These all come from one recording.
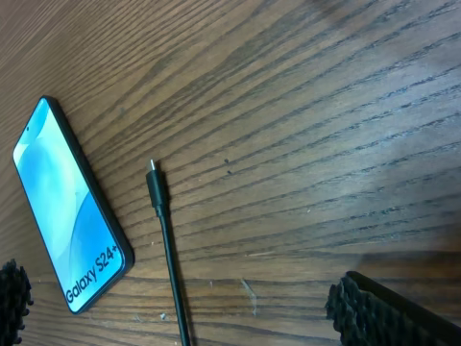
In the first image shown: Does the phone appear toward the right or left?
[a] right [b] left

b

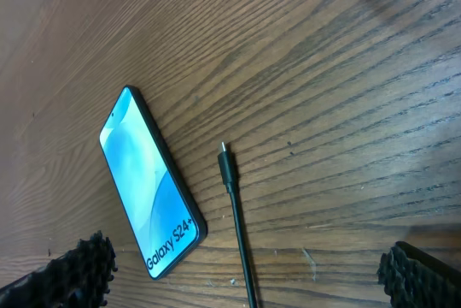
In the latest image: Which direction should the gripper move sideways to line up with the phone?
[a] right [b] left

b

